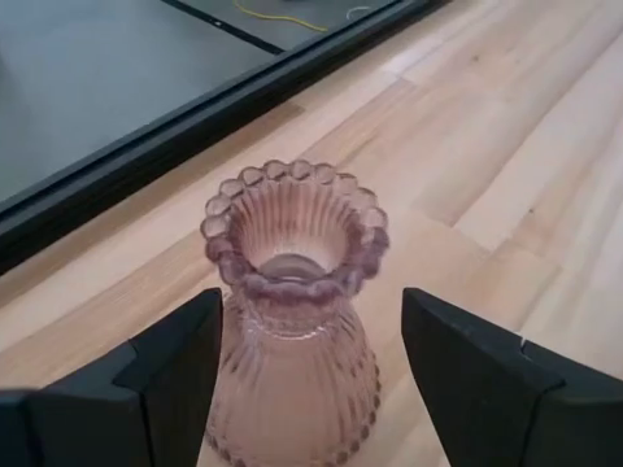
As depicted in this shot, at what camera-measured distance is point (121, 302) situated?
16.8 centimetres

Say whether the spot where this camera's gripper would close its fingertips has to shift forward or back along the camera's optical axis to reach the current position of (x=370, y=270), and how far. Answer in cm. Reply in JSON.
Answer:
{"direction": "back", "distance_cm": 2.2}

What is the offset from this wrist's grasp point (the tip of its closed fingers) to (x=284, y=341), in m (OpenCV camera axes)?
(-0.008, 0.008, -0.001)

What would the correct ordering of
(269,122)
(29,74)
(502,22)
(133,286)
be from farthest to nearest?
(29,74) → (502,22) → (269,122) → (133,286)

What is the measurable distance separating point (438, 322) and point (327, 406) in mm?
54

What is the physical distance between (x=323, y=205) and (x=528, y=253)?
0.474 feet

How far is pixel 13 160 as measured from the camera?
55.88 inches

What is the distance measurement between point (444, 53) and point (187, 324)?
1.037 feet

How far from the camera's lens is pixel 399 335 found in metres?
0.171

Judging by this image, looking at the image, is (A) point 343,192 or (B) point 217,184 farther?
(B) point 217,184

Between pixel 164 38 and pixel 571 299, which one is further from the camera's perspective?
pixel 164 38

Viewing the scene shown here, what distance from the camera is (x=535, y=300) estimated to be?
187 millimetres

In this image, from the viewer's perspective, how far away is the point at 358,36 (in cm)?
30.5

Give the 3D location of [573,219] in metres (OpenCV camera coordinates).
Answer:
(0.131, -0.007, 0.221)

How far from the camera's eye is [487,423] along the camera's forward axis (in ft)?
0.238

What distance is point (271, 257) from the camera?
107 mm

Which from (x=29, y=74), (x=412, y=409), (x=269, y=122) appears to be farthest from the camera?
(x=29, y=74)

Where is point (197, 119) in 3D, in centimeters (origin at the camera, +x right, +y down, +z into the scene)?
(-6.2, -6.2, 22.6)

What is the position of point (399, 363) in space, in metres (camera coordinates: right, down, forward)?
(0.033, 0.050, 0.163)

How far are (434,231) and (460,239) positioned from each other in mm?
12

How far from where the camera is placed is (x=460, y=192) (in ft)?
0.748

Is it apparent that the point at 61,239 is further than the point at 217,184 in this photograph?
No

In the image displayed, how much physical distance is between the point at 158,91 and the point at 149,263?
181.6 centimetres

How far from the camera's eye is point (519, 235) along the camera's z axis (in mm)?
211

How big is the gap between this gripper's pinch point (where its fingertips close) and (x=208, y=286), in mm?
82

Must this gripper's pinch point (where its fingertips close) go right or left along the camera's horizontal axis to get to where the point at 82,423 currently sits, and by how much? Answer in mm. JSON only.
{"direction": "left", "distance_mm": 25}

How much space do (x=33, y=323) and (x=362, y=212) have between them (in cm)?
14.5
